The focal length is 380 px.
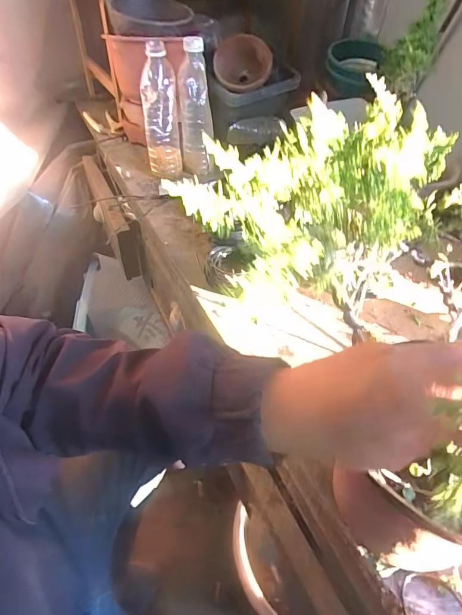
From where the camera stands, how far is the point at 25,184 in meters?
0.766

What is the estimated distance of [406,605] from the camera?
0.930 feet

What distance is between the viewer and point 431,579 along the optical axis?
292mm

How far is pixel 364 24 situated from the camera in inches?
35.13

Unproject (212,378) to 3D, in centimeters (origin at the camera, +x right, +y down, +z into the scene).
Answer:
(-1.1, 4.5, 24.1)

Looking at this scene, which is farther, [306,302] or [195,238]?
[195,238]

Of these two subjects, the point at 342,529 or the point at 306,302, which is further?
the point at 306,302

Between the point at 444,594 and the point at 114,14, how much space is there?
0.823 metres

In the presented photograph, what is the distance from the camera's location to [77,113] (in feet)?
2.945

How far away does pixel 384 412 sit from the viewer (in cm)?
19.4

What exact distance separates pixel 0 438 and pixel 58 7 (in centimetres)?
80.9

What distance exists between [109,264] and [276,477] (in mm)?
647

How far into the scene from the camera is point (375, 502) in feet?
0.843

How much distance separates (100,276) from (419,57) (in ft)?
2.440

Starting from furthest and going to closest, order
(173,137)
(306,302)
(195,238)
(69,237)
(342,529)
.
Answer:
1. (69,237)
2. (173,137)
3. (195,238)
4. (306,302)
5. (342,529)

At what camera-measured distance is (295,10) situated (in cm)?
85.0

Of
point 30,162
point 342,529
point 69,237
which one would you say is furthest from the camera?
point 69,237

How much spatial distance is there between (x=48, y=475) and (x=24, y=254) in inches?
25.29

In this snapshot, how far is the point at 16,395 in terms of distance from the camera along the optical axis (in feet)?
0.927

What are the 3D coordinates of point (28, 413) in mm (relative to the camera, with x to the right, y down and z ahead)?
(-154, 80, 291)

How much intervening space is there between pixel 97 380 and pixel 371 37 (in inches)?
40.91

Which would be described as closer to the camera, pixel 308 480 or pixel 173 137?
pixel 308 480

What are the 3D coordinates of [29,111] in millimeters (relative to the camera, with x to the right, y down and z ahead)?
(-449, -437, 851)
